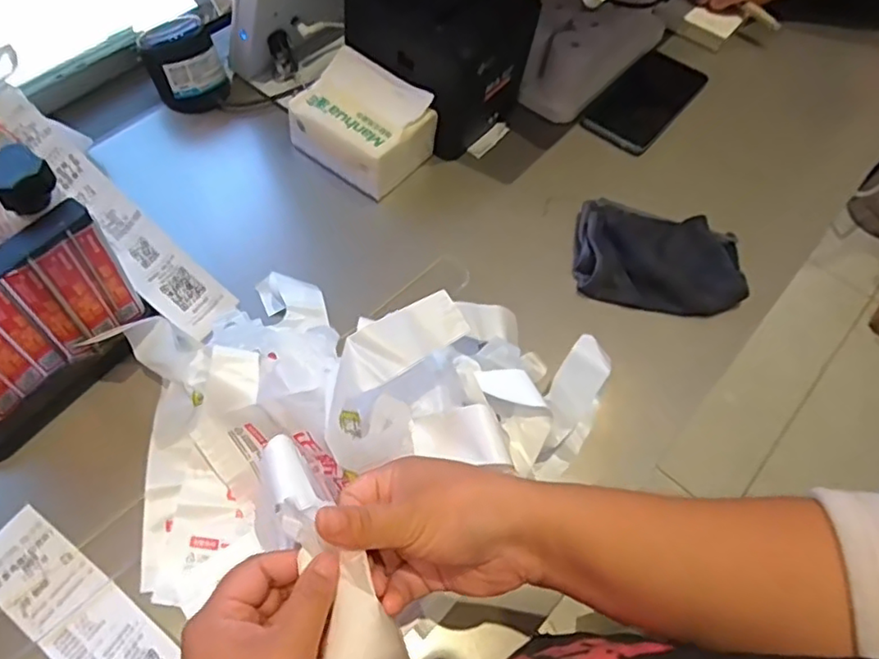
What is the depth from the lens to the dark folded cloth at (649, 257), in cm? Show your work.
Edges: (573, 248), (746, 277)
True size parallel to the image plane ≈ 16.0 cm
Size in pixels = √((746 - 573)² + (277 - 248)²) = 175 px
Focal length ≈ 620 px
Depth = focal length · true size / size in pixels = 620 · 16.0 / 175 = 56.7 cm
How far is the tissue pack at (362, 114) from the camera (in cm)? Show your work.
Edges: (310, 85), (426, 161)
True size parallel to the image plane ≈ 13.7 cm
Size in pixels = √((426 - 310)² + (161 - 85)²) = 139 px
Depth = focal length · true size / size in pixels = 620 · 13.7 / 139 = 61.1 cm
